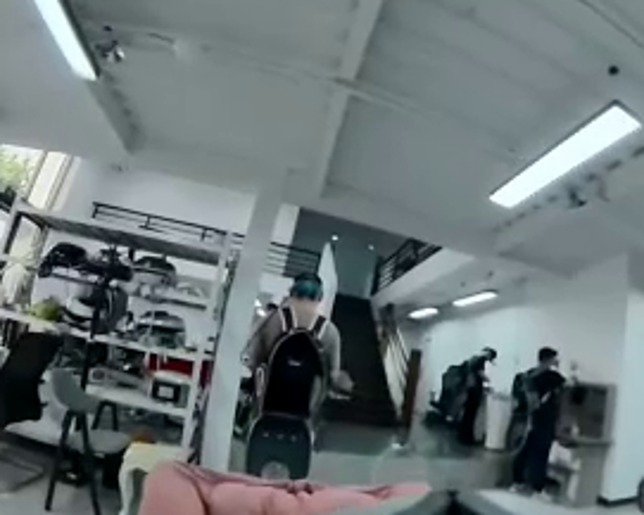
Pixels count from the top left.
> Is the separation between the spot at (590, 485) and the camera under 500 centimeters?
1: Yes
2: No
1
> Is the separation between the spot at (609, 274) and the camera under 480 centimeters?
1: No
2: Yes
2
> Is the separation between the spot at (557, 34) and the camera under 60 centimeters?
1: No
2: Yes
1
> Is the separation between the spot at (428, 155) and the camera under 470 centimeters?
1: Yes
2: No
1
